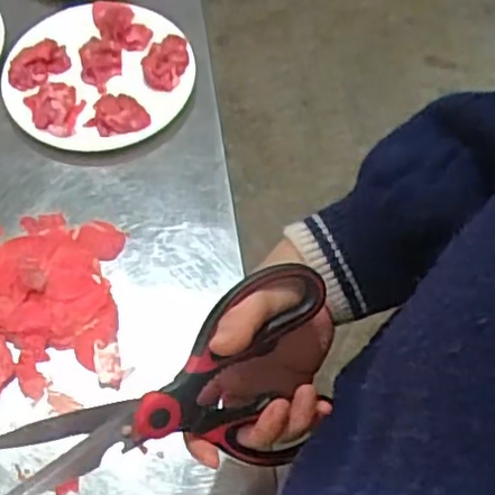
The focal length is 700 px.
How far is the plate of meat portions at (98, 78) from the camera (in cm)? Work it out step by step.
Endpoints: (0, 78), (196, 76)
Real size: about 18.0 cm
Size in pixels = sqrt((196 - 0)^2 + (78 - 76)^2) = 196 px
Depth = focal length * real size / size in pixels = 700 * 18.0 / 196 = 64.3 cm
